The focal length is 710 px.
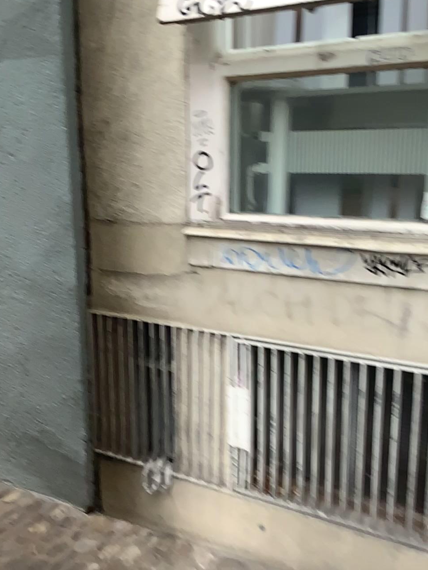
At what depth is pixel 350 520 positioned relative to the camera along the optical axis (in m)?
2.37

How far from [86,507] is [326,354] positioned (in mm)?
1378

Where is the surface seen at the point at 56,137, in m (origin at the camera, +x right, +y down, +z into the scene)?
(-0.60, -0.56, 2.70)

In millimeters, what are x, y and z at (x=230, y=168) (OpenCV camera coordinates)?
(53, -393, 2401)

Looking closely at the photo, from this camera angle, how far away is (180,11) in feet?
6.75

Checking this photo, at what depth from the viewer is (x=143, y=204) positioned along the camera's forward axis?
2.62m

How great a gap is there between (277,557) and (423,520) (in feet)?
1.82

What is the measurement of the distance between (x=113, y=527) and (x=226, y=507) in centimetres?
57

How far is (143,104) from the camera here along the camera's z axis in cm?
254

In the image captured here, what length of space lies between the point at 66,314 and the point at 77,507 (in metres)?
0.89

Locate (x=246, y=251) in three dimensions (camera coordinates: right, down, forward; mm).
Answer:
(110, -113, 2400)

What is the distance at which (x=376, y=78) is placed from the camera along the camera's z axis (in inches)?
84.0

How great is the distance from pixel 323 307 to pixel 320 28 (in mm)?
944

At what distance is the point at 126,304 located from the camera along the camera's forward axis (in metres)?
2.74

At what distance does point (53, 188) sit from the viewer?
2779 mm

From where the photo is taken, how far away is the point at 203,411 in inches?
103

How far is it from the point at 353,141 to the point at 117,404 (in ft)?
4.50

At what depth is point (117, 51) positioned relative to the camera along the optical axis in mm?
2560
